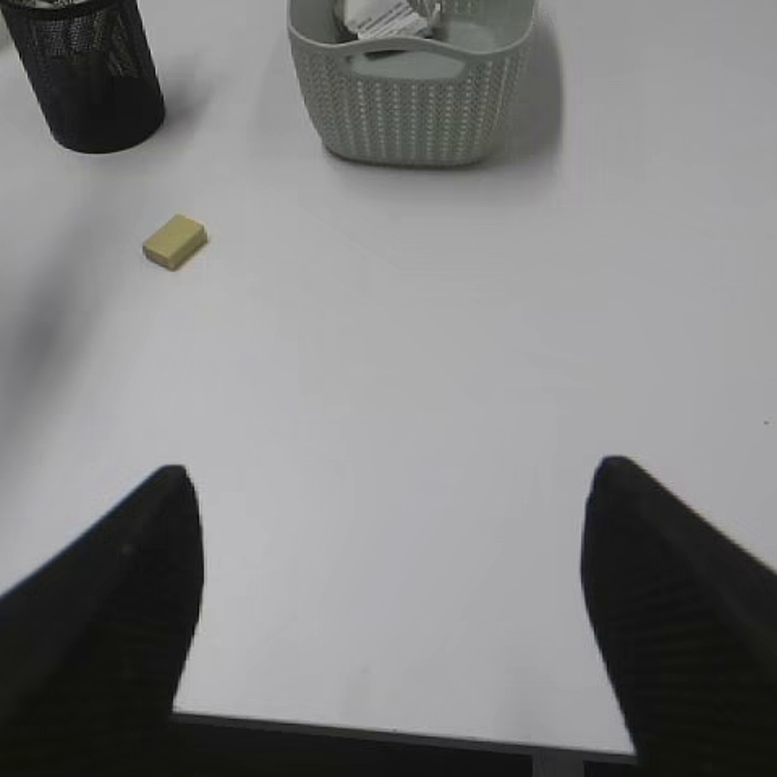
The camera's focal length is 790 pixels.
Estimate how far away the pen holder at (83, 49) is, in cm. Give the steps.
Real span ≈ 7.5 cm
Opposite edges: (33, 84), (148, 46)
Apparent span = sqrt((148 - 33)^2 + (84 - 46)^2) = 121 px
Depth = focal length * real span / apparent span = 790 * 7.5 / 121 = 49.0 cm
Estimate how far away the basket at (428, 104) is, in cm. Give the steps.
Real span ≈ 13.1 cm
Opposite edges: (300, 83), (517, 83)
Apparent span = 517 - 300 = 217 px
Depth = focal length * real span / apparent span = 790 * 13.1 / 217 = 47.7 cm
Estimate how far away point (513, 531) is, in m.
0.364
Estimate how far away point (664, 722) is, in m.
0.094
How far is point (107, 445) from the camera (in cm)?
39.4
